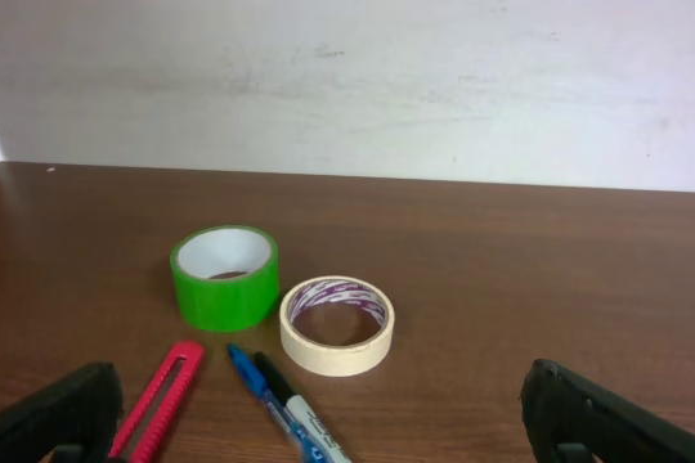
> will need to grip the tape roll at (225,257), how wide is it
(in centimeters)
8.1
